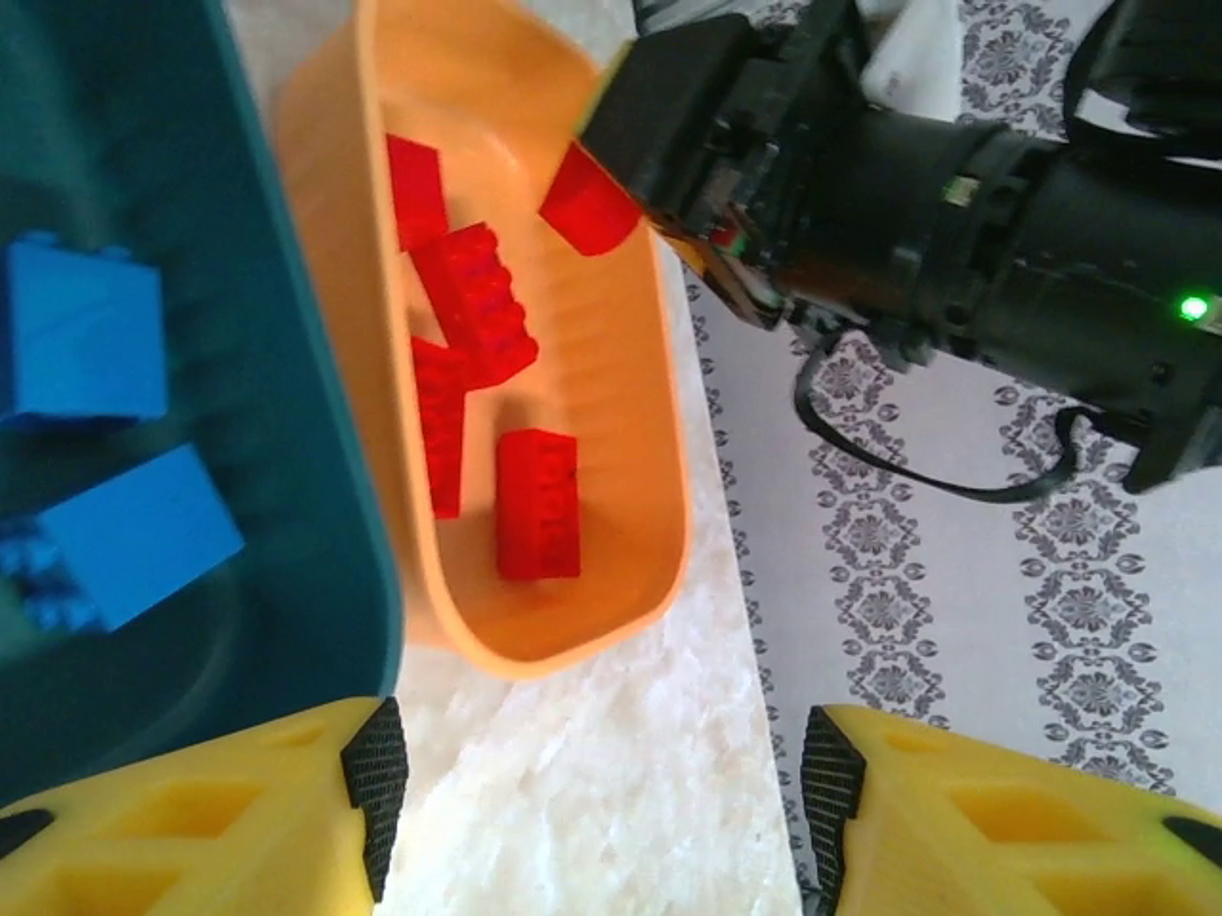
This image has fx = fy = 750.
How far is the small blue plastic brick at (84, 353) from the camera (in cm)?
18.1
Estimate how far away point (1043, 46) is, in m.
0.453
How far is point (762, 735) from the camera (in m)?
0.538
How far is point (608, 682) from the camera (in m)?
0.392
